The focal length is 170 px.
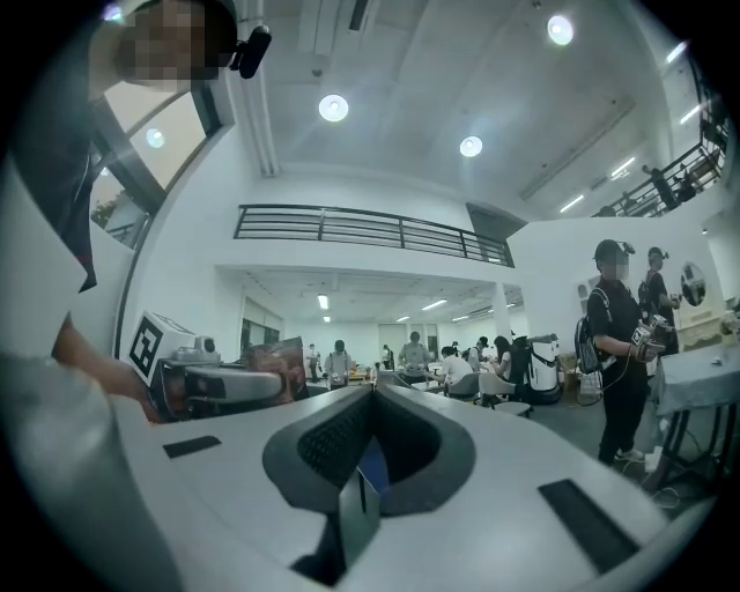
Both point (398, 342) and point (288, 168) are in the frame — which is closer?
point (288, 168)

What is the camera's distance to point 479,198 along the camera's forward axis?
4.43m

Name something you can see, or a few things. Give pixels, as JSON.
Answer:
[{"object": "brown-red tea bag", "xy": [273, 355]}]

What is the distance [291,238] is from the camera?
9.464 ft

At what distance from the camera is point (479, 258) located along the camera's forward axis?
3.96 meters

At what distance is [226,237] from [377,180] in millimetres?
3647

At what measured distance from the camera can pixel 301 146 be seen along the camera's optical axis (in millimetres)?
3152

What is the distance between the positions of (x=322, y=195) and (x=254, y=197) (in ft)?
4.97

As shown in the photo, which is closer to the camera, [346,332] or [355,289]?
[355,289]

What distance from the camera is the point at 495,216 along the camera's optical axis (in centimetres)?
598.9

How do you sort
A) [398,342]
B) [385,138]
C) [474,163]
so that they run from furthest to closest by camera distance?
1. [398,342]
2. [474,163]
3. [385,138]

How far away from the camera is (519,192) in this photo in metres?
4.74

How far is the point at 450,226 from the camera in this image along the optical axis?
12.643 feet

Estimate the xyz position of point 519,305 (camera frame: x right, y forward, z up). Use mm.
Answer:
(5795, 5665, -373)

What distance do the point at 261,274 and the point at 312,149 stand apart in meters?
3.12

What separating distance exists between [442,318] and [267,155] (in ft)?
23.50

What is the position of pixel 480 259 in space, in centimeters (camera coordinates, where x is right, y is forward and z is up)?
(273.7, 396.4, 93.3)

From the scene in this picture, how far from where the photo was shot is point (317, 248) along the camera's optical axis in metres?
2.73
